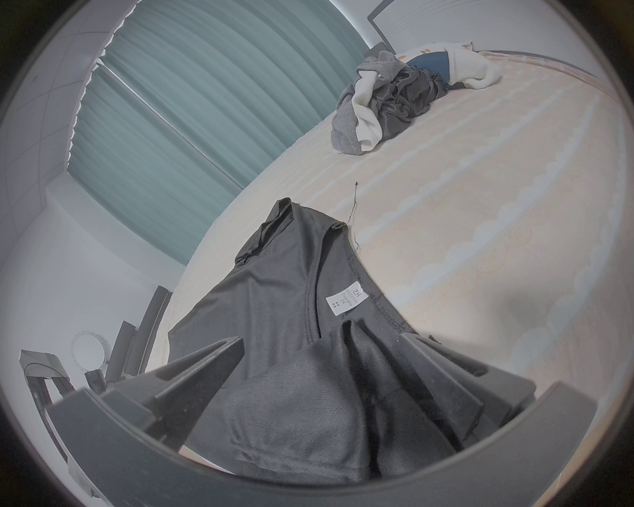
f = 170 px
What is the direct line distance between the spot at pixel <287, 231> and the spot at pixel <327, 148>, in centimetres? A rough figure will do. I'd say 33 cm.
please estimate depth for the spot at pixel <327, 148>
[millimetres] Approximately 449 mm.
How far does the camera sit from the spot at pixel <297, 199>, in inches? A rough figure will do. It's roughly 14 in from the lens.
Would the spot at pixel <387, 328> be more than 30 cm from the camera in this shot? No
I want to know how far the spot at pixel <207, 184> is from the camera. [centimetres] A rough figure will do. Around 148 cm.
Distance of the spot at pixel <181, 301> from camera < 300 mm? No
